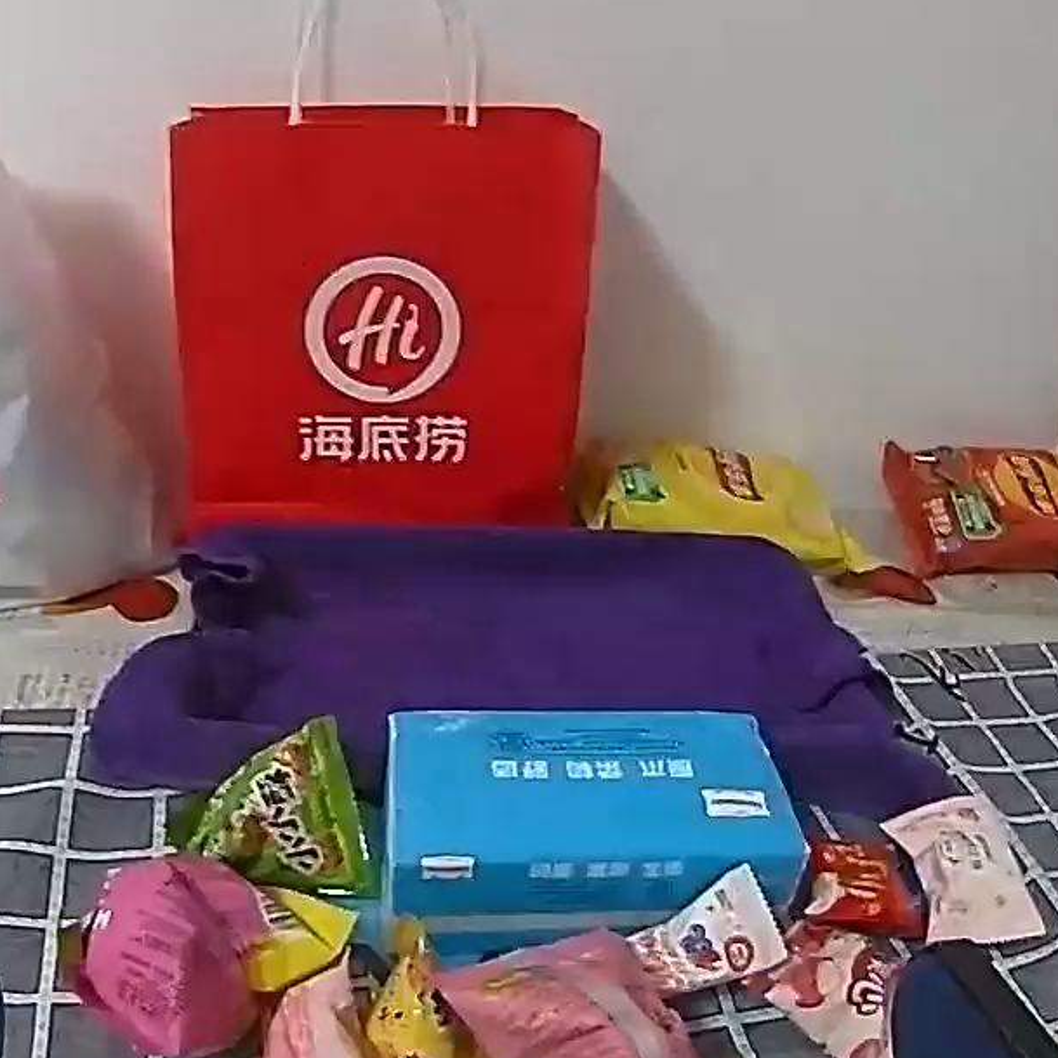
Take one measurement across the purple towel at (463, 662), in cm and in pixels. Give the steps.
Real size: about 35.2 cm
Endpoints: (145, 649), (880, 680)
Size in the image = sqrt((880 - 145)^2 + (680 - 649)^2) = 736 px
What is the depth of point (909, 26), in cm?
58.1
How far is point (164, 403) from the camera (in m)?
0.660
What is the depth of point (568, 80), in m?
0.590
